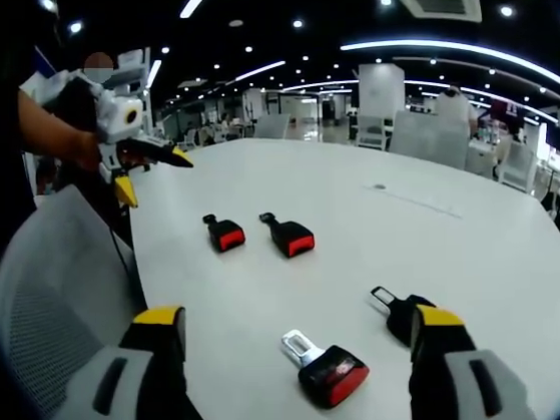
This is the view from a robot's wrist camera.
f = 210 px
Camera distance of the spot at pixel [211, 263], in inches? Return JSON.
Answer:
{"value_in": 13}
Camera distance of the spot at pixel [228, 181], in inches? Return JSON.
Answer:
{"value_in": 28}
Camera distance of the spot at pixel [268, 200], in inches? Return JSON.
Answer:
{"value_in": 21}
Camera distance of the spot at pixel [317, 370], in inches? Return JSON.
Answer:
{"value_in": 5}
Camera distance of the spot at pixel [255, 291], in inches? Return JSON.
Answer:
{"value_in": 10}
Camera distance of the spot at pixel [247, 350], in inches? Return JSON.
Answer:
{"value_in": 7}
